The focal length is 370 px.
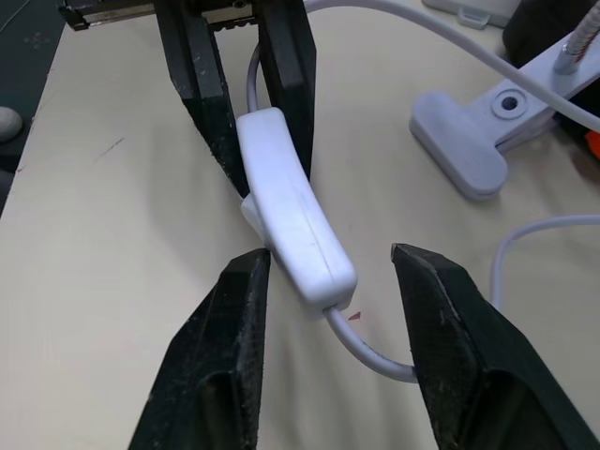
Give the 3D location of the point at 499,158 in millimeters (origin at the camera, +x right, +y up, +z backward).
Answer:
(116, 37, -208)

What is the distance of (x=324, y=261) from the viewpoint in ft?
0.28

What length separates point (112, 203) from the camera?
0.19 meters

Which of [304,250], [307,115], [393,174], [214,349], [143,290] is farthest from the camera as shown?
[393,174]

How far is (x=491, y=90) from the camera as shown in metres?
0.21

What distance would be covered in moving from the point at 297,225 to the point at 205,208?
11.0cm

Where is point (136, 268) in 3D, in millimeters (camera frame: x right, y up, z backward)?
(-74, -21, -172)

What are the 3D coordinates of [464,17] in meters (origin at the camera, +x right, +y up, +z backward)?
(0.131, 0.160, -0.283)

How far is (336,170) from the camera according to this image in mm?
212

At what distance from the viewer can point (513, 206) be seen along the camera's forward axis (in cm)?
21.9

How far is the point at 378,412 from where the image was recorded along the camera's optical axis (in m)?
0.16

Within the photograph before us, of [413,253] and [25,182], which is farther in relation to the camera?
[25,182]

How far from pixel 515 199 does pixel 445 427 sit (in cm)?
19.1

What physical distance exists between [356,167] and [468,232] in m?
0.07

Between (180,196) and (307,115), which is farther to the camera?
(180,196)

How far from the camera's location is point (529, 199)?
223 mm

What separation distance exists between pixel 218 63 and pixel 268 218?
55 mm

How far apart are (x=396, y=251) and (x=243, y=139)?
0.06 metres

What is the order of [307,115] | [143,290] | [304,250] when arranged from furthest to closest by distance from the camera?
[143,290]
[307,115]
[304,250]

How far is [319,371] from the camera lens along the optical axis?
163mm

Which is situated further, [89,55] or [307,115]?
[89,55]

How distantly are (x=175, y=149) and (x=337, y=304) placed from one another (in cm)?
15.0

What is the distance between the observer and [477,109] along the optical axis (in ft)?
0.71
